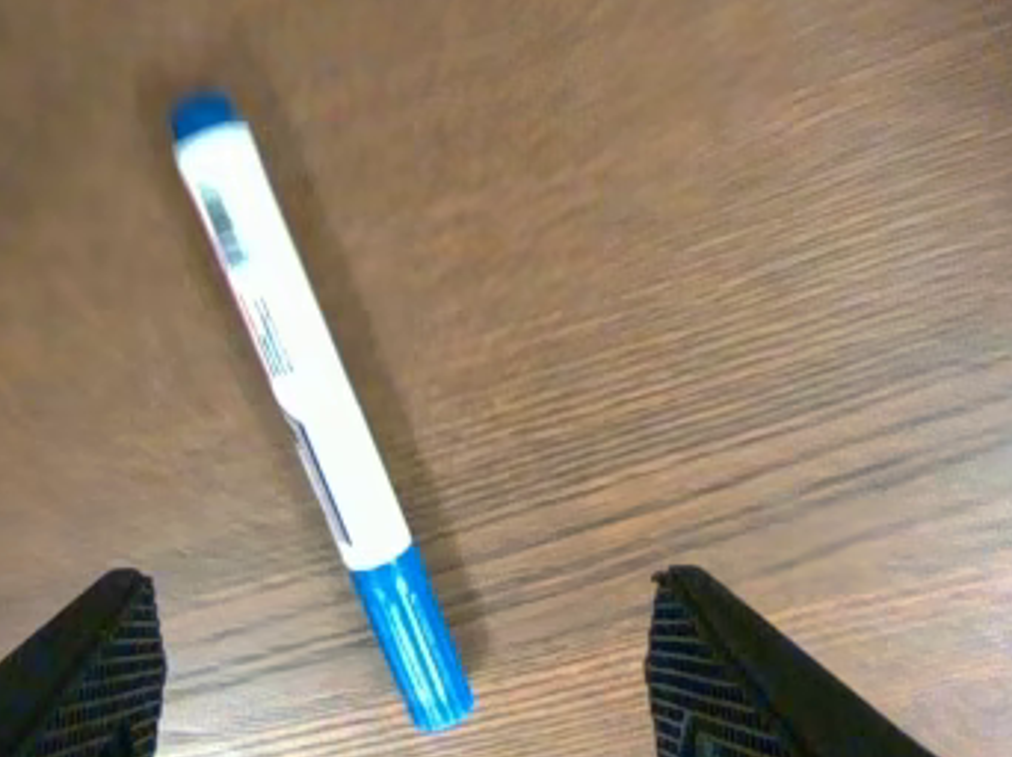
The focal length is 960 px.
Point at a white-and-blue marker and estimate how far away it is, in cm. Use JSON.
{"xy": [220, 167], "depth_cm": 18.8}
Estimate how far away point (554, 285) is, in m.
0.200
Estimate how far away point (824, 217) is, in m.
0.193
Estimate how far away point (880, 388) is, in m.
0.195
